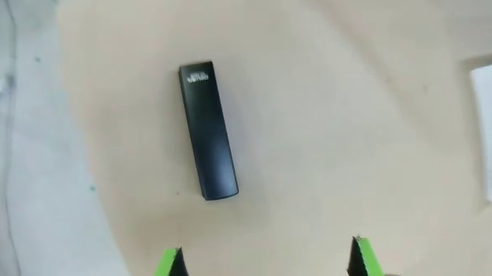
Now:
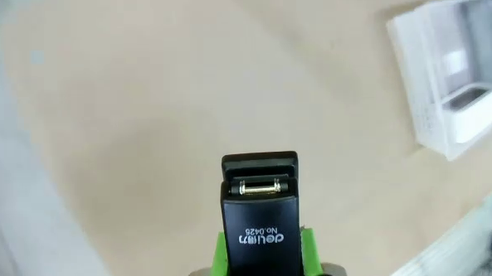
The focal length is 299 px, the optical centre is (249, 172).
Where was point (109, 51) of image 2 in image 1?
[200, 42]
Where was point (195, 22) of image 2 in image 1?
[300, 33]
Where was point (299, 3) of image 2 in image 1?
[401, 37]
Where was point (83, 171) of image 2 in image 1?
[140, 175]
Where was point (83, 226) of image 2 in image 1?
[124, 242]
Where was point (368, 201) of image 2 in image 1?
[434, 256]
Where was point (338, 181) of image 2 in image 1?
[413, 231]
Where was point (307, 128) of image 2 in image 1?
[394, 170]
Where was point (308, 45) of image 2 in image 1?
[405, 81]
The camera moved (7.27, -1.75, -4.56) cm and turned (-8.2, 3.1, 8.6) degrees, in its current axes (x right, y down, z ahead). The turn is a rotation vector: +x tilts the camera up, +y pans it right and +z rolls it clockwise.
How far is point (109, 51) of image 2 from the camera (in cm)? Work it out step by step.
In image 1: (200, 42)
Lens distortion: too large to triangulate
Depth: about 28.6 cm
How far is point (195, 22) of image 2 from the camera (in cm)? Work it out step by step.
In image 1: (300, 33)
Lens distortion: too large to triangulate
Depth: about 30.2 cm
